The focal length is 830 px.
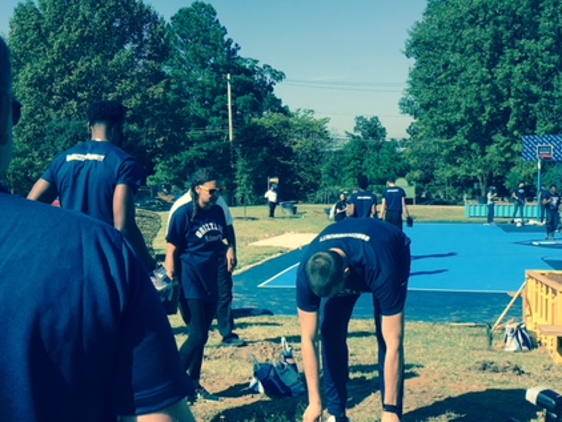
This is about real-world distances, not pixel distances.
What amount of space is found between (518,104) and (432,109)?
6133 mm

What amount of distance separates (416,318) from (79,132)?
2822 centimetres

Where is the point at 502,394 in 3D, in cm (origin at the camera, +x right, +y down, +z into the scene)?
(209, 173, 769)

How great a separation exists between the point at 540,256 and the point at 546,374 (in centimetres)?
1377

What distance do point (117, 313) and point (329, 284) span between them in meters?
3.60

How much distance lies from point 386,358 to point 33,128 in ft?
147

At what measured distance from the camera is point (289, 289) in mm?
15371

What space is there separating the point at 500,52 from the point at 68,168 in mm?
49642

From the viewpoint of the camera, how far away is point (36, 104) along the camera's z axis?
159 feet

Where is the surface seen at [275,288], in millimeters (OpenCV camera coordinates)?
(-112, 1457, 15557)

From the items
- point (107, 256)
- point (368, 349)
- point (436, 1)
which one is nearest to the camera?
point (107, 256)

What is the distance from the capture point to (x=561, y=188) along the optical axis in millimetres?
48937

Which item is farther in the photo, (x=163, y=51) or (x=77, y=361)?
(x=163, y=51)

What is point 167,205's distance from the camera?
54325 millimetres

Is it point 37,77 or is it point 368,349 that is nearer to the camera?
point 368,349

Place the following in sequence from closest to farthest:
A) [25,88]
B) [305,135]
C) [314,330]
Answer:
[314,330], [25,88], [305,135]

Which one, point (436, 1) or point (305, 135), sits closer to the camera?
point (436, 1)

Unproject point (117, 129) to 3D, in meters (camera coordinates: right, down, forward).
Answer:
(-1.13, -0.56, 5.80)

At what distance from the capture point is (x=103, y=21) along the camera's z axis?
2072 inches

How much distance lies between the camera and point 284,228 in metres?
30.5

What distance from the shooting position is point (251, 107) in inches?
2710

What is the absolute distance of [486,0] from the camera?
168 ft

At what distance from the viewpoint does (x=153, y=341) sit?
5.05 ft
